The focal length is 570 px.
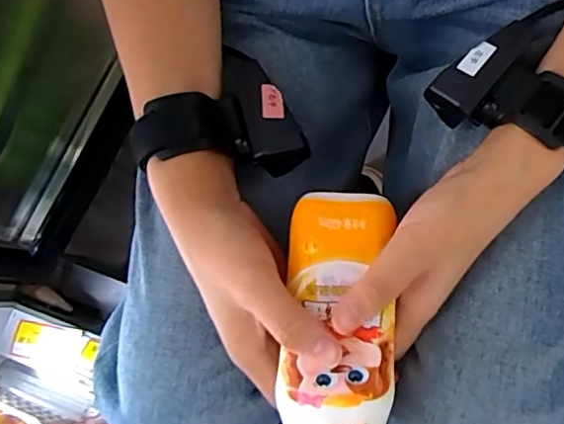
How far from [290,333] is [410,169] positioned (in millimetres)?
179

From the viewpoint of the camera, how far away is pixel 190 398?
34.0cm

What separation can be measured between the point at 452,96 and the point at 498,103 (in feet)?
0.088

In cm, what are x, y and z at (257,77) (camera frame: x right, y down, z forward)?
(-1.4, -8.3, 35.2)

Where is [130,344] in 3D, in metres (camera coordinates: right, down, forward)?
(-0.086, 0.077, 0.360)

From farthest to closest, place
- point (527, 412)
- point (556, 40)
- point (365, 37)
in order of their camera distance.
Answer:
1. point (365, 37)
2. point (556, 40)
3. point (527, 412)

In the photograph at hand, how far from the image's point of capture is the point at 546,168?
286mm

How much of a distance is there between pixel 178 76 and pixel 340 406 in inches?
7.91

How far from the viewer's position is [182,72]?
1.105 feet

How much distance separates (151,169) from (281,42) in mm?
133

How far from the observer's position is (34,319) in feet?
2.281

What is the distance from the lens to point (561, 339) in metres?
0.293

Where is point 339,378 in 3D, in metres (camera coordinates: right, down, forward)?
(0.028, 0.079, 0.274)

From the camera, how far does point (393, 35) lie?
0.427 m

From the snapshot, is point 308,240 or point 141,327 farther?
point 141,327

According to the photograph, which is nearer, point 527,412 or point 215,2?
point 527,412

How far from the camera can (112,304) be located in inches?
30.28

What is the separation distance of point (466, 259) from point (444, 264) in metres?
0.015

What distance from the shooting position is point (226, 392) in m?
0.341

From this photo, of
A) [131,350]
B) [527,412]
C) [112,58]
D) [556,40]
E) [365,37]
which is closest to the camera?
[527,412]

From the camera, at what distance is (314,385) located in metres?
0.274

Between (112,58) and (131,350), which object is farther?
(112,58)

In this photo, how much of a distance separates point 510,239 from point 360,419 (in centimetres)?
13.0
